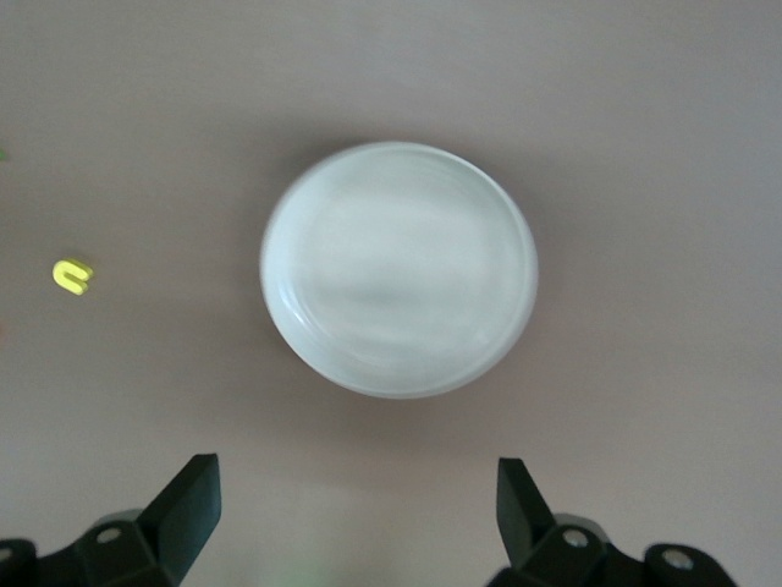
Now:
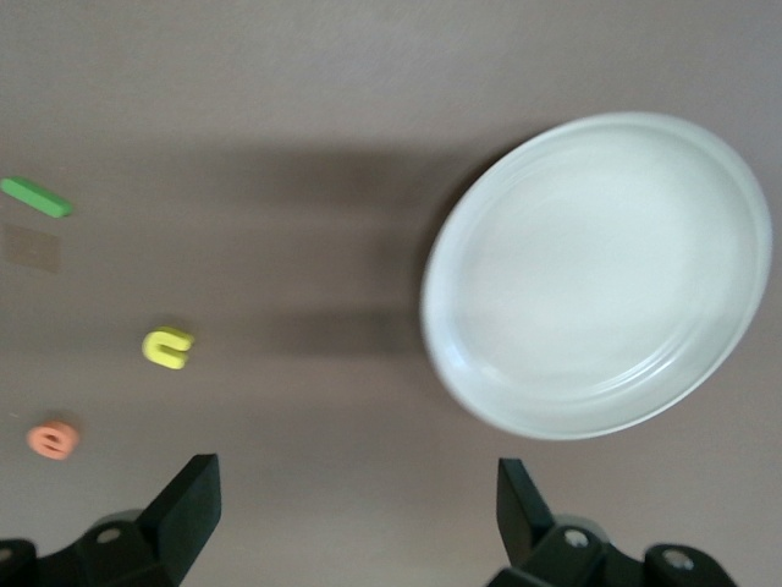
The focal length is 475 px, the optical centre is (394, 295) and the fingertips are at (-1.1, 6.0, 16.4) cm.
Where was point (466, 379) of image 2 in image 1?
[299, 333]
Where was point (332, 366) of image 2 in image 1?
[202, 309]
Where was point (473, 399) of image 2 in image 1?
[306, 351]
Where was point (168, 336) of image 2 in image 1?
[73, 266]
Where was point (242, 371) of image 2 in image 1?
[131, 303]
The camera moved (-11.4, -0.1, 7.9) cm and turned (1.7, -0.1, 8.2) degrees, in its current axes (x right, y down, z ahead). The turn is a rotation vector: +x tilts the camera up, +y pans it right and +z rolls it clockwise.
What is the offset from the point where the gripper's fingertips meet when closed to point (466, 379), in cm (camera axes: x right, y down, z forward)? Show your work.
In image 1: (299, 333)
Lens distortion: small
With the camera's turn undone = (299, 333) rotated by (-1.7, 0.1, -8.2) degrees = (307, 360)
Disparity in x = 307 - 466 = -159 px
Pixels from centre = 307 - 394 = -87 px
Depth = (focal length * move right - pixels from centre * move ahead) / disparity = (475 * (-11.4) - (-87) * 7.9) / (-159) = (-5415 - (-687.3)) / (-159) = -4727.7 / (-159) = 29.7 cm
Right of the camera = (x - centre x) * depth / focal length = (466 - 394) * 29.7 / 475 = 4.5 cm
Down from the camera = (y - centre y) * depth / focal length = (379 - 295) * 29.7 / 475 = 5.3 cm
From the fingertips = (right, down, depth) - fingertips = (4.5, 5.3, 29.7) - (-1.1, 6.0, 16.4) = (5.6, -0.7, 13.3) cm
If I closed now, would that point be between the fingertips? no
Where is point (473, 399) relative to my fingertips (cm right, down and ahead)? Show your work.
In image 1: (306, 351)
Lens distortion: small
With the camera's turn undone = (306, 351) rotated by (-1.7, 0.1, -8.2) degrees = (316, 377)
Disparity in x = 316 - 473 = -157 px
Pixels from centre = 316 - 394 = -78 px
Depth = (focal length * move right - pixels from centre * move ahead) / disparity = (475 * (-11.4) - (-78) * 7.9) / (-157) = (-5415 - (-616.2)) / (-157) = -4798.8 / (-157) = 30.6 cm
Right of the camera = (x - centre x) * depth / focal length = (473 - 394) * 30.6 / 475 = 5.1 cm
Down from the camera = (y - centre y) * depth / focal length = (399 - 295) * 30.6 / 475 = 6.7 cm
From the fingertips = (right, down, depth) - fingertips = (5.1, 6.7, 30.6) - (-1.1, 6.0, 16.4) = (6.2, 0.7, 14.2) cm
If I closed now, would that point be between the fingertips? no
